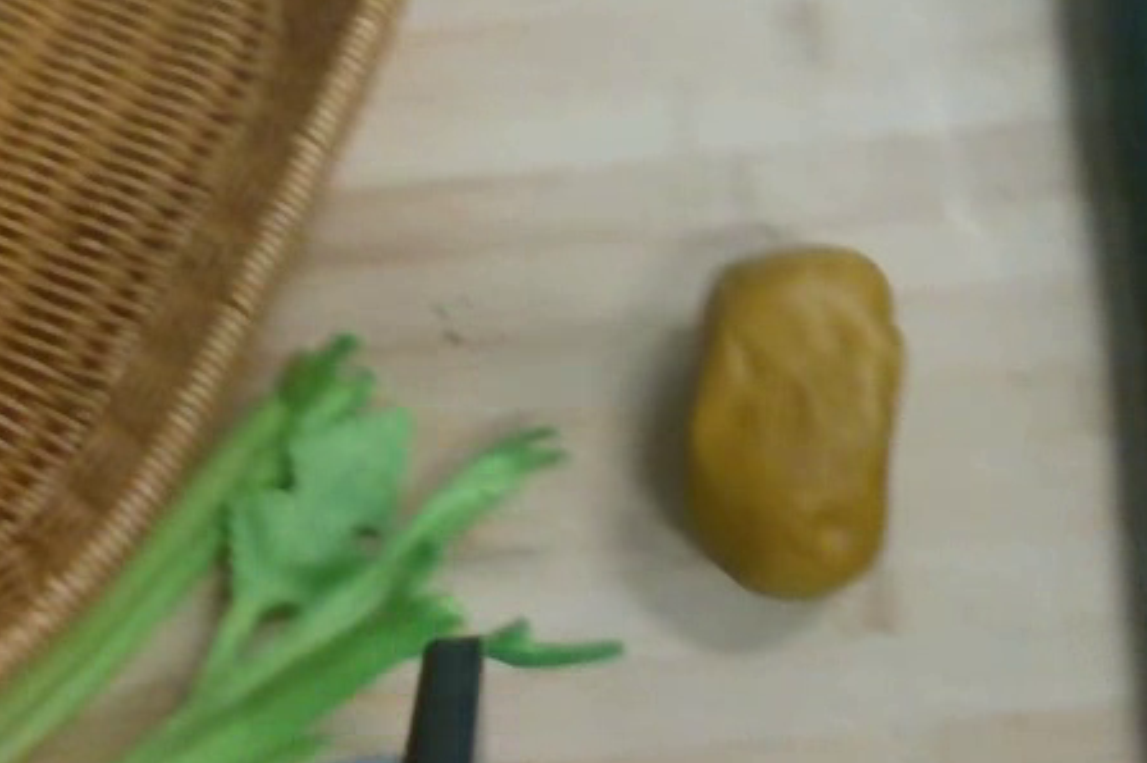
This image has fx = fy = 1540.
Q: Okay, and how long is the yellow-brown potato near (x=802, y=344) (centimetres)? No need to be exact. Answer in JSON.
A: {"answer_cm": 9}
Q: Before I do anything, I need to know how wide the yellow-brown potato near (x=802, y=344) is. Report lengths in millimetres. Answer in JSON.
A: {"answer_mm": 50}
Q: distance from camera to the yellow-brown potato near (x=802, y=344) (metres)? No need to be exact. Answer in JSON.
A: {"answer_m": 0.38}
